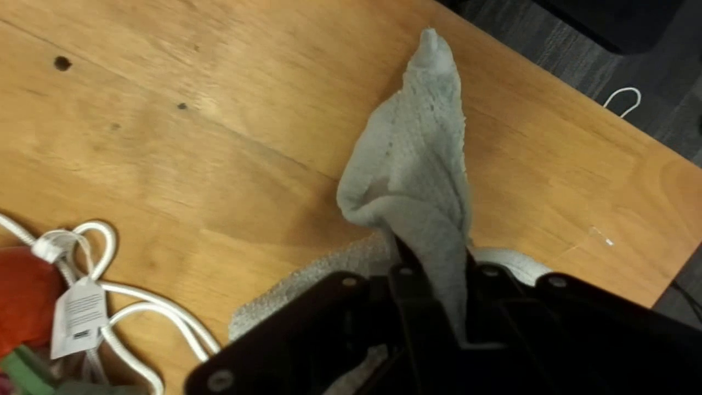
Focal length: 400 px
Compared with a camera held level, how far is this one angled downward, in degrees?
73
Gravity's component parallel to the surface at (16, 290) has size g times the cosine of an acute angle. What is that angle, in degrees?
31
